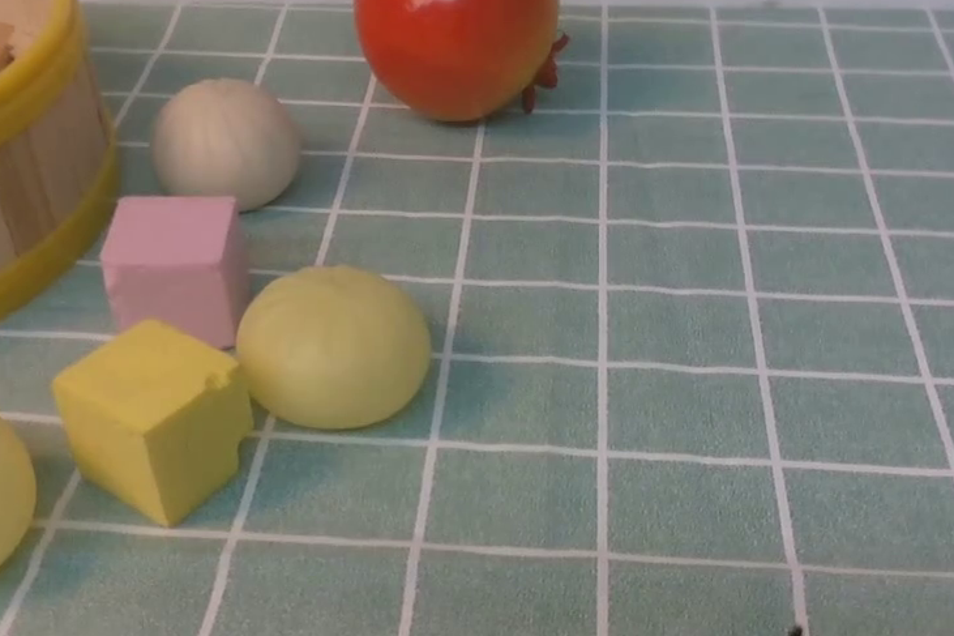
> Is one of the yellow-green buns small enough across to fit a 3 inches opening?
yes
